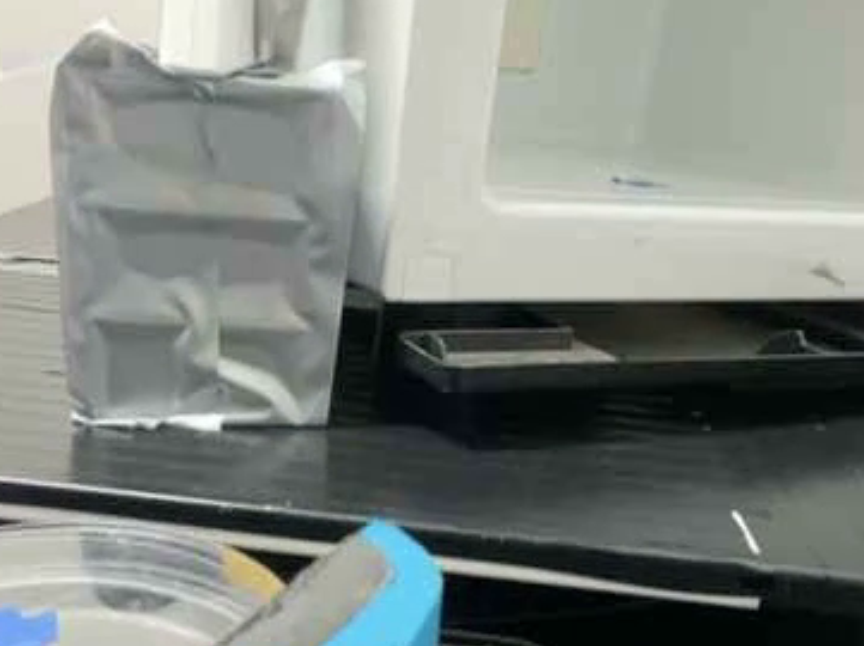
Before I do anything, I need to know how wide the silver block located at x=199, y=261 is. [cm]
9
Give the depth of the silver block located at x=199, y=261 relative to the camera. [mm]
334
